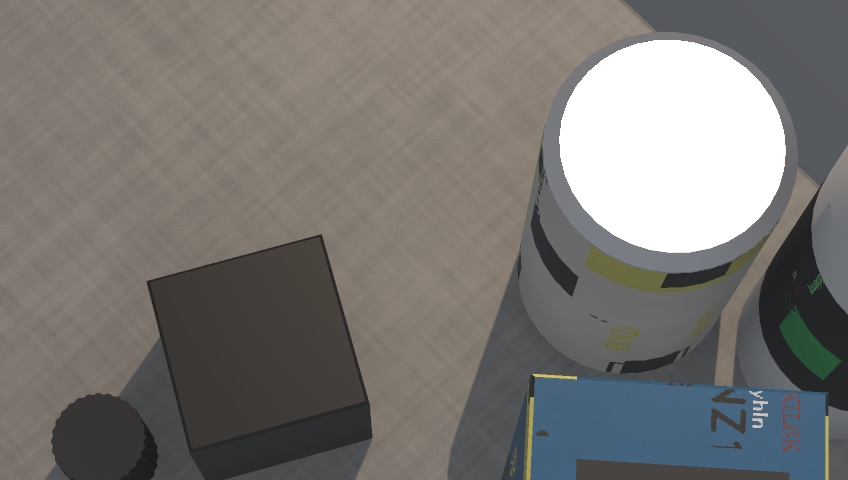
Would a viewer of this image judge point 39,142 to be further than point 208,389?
Yes

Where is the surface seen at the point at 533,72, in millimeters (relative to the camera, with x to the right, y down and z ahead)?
(36, -55, 621)

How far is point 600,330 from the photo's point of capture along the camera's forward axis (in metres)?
0.544

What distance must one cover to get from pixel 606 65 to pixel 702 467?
12.5cm

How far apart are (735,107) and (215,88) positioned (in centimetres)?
19.8

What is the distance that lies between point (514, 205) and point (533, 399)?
199mm

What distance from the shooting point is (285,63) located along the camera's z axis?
2.037 feet

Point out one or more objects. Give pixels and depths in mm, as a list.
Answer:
- cap [103, 441]: 553 mm
- can [651, 198]: 480 mm

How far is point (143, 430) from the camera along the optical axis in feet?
1.816

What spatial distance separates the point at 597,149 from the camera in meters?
0.483

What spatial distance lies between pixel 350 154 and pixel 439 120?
3.1 centimetres

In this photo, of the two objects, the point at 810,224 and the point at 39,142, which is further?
the point at 39,142

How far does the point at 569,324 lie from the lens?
0.556m

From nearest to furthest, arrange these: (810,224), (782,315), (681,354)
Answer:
(810,224) → (782,315) → (681,354)

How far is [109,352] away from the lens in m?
0.592

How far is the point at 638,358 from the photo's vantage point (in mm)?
568

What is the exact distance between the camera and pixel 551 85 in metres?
0.619

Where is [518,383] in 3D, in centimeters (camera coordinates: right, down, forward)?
(3.0, 4.5, 59.0)
